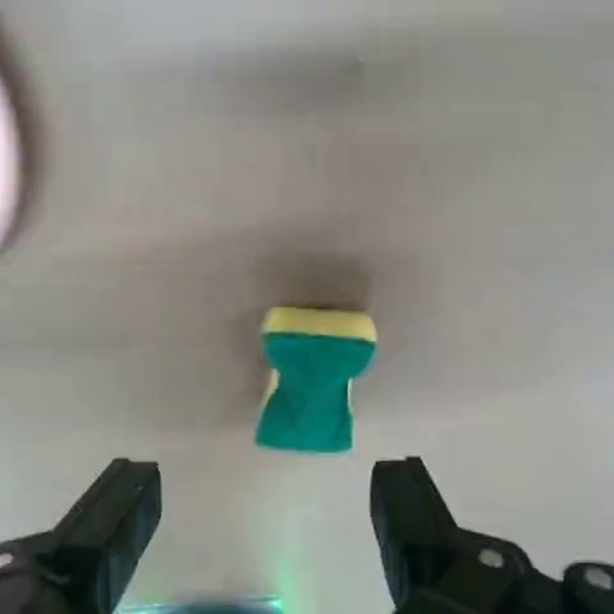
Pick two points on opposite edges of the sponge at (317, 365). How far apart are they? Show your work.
Physical size ≈ 9.2 cm
Edge pixels: (311, 452), (321, 308)
Apparent size = √((321 − 311)² + (452 − 308)²) = 144 px
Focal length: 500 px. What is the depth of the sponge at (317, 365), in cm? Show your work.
Distance = focal length × physical size ÷ apparent size = 500 × 9.2 ÷ 144 = 31.9 cm
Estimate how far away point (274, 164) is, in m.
0.27
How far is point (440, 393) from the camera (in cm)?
35.6
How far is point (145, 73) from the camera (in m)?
0.24
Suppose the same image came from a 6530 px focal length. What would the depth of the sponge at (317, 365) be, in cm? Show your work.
Distance = focal length × physical size ÷ apparent size = 6530 × 9.2 ÷ 144 = 417.2 cm
